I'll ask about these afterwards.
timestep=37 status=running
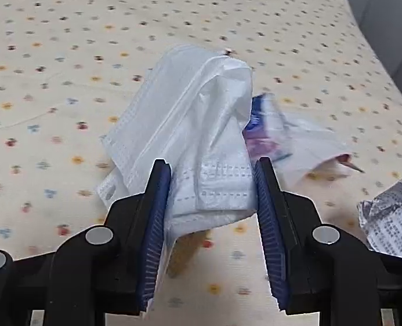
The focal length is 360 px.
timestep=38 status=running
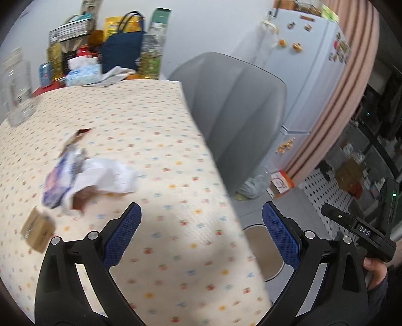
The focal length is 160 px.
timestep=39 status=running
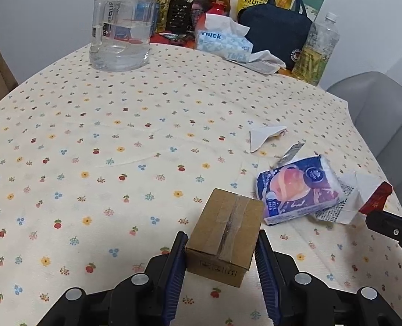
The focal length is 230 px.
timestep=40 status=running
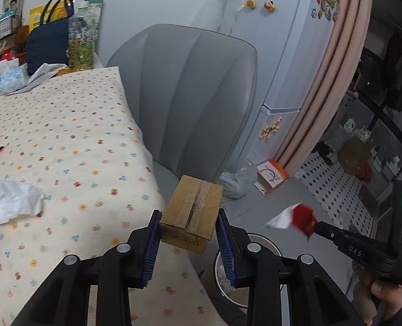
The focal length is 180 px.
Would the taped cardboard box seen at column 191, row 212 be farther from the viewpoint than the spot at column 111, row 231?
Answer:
no
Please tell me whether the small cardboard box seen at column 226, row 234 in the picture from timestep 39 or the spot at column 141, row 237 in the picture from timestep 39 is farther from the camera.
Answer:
spot at column 141, row 237 in the picture from timestep 39
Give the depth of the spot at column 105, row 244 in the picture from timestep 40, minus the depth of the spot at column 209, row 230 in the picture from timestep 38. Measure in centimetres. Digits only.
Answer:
-4.9
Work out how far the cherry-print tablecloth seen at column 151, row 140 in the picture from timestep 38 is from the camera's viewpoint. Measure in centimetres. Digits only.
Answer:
26.6
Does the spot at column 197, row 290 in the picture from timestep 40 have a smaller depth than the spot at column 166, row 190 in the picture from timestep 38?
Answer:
yes
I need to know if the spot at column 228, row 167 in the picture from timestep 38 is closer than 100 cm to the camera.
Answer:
yes
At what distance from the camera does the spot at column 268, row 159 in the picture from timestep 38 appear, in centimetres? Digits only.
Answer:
104.6
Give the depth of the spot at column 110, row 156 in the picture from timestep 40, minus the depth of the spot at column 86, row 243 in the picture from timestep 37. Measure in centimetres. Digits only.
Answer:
12.1
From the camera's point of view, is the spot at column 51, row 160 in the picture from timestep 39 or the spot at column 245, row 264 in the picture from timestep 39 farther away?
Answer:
spot at column 51, row 160 in the picture from timestep 39
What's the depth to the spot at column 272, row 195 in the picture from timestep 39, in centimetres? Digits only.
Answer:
18.5
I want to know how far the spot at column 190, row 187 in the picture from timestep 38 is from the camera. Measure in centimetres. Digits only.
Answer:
21.8
